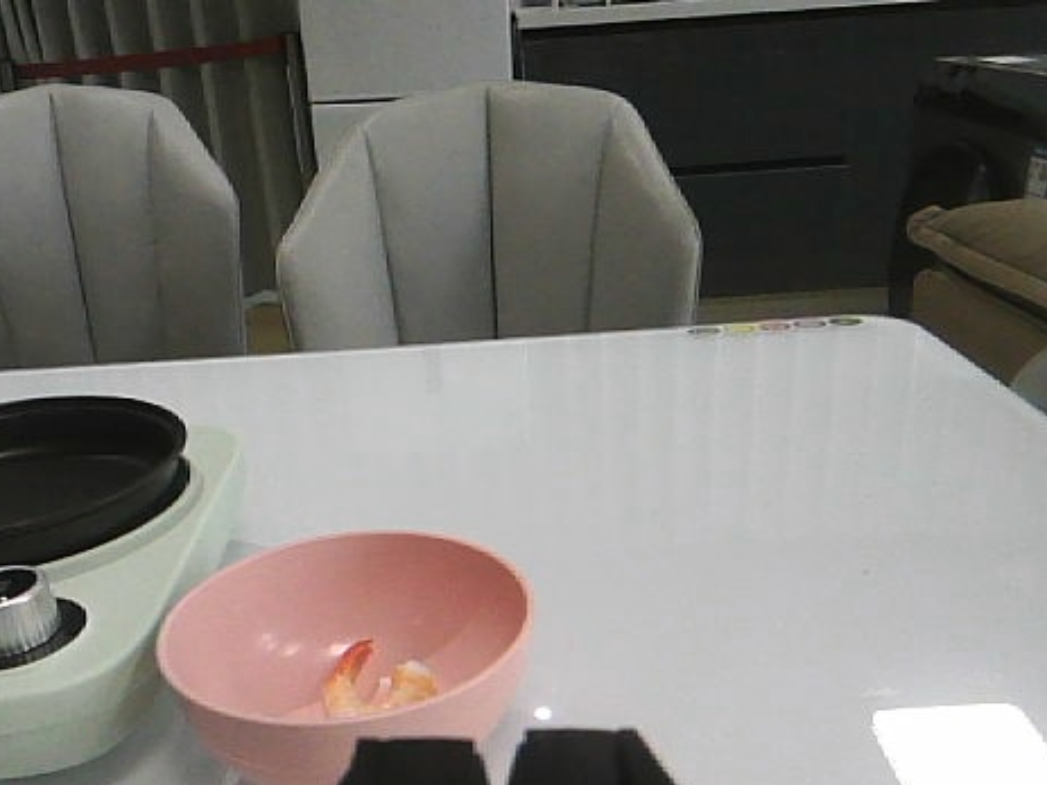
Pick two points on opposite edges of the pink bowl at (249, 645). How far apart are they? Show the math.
Physical size ≈ 12.7 cm
Opposite edges: (187, 714), (526, 588)
Apparent size = √((526 - 187)² + (714 - 588)²) = 362 px
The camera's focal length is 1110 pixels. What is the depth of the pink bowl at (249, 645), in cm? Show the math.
Distance = focal length × physical size / apparent size = 1110 × 12.7 / 362 = 38.9 cm
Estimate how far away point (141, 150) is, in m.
1.67
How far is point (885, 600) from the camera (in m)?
0.50
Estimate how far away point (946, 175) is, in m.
1.95
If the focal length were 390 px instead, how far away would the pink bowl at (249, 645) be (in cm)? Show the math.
Distance = focal length × physical size / apparent size = 390 × 12.7 / 362 = 13.7 cm
